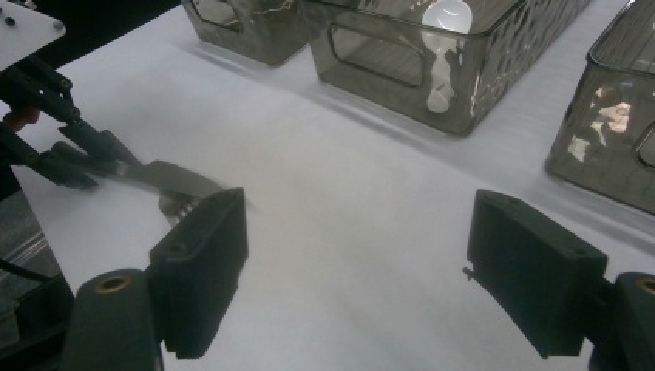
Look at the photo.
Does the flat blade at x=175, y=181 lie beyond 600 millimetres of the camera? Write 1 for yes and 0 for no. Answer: 0
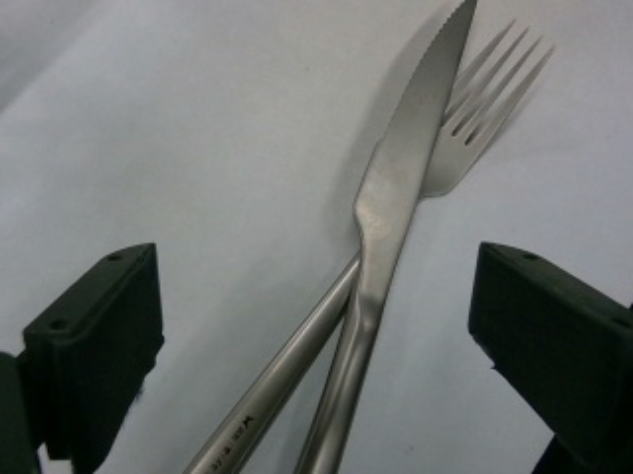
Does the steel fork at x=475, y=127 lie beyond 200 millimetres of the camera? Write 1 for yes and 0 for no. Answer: 0
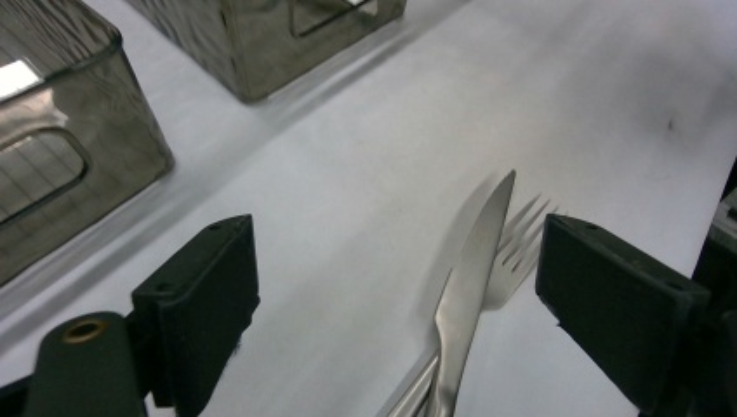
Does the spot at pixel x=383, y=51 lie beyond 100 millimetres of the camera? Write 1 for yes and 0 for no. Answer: 1
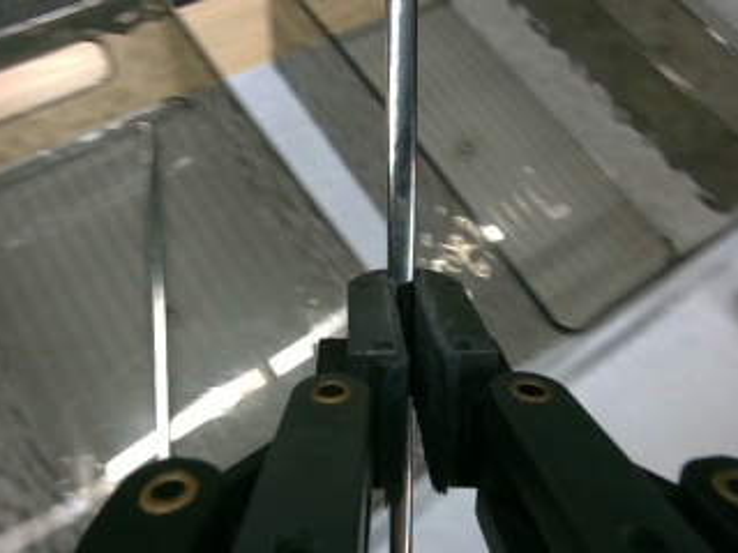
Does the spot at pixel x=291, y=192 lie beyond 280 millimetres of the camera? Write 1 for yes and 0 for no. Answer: 0
